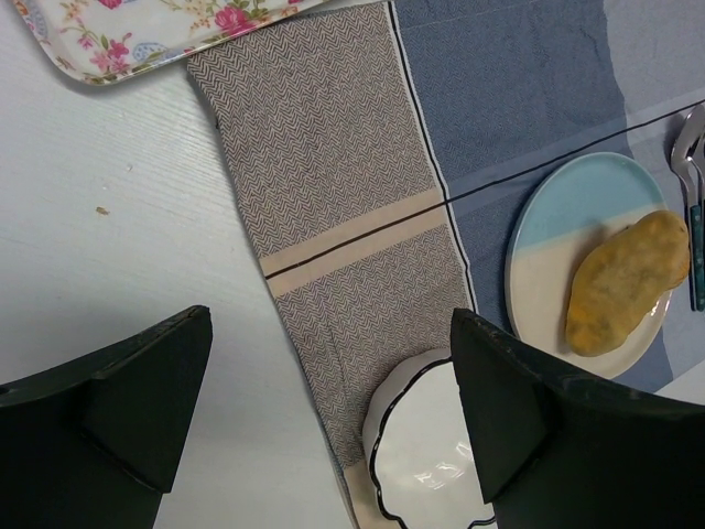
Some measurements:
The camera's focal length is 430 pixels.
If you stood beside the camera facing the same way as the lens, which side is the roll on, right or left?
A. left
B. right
B
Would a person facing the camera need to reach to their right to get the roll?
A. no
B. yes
A
